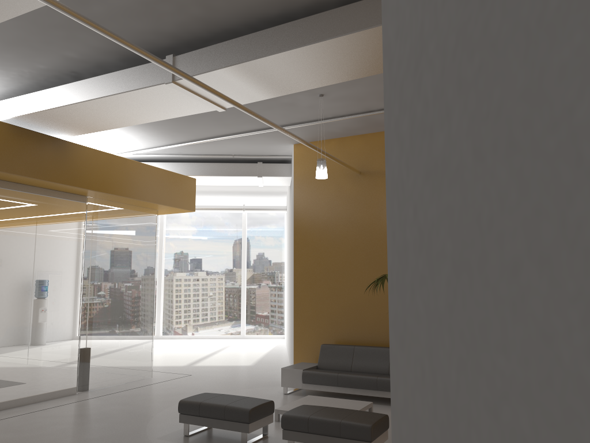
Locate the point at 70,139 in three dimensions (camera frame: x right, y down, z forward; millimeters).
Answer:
(-4159, -1521, 9469)

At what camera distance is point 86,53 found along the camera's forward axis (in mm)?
6116

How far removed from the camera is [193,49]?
5997 mm

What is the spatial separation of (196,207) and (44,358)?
25.4 ft

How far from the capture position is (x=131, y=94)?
20.1 ft

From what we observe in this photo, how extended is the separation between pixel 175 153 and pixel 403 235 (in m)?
9.77

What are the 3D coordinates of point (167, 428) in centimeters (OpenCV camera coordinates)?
(-157, 256, 631)

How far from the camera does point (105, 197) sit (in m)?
8.91

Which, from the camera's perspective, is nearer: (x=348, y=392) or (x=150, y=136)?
(x=348, y=392)

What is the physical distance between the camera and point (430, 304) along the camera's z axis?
1.18 metres

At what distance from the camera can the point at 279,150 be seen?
10411mm

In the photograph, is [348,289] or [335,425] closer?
[335,425]

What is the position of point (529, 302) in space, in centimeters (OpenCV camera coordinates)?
(33, 11, 72)

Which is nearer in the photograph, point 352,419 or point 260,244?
point 352,419

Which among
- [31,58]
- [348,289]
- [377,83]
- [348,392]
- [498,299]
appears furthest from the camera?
[348,289]

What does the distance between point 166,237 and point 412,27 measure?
17055mm

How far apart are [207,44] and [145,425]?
15.5ft

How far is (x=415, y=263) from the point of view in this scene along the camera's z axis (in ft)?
4.31

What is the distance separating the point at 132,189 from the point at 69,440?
4.49 meters

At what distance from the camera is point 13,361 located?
7.47 metres

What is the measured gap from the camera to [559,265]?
65 cm

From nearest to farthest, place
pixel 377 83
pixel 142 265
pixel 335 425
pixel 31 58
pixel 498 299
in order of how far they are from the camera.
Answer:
1. pixel 498 299
2. pixel 335 425
3. pixel 31 58
4. pixel 377 83
5. pixel 142 265

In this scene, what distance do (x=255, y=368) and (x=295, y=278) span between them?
2669mm
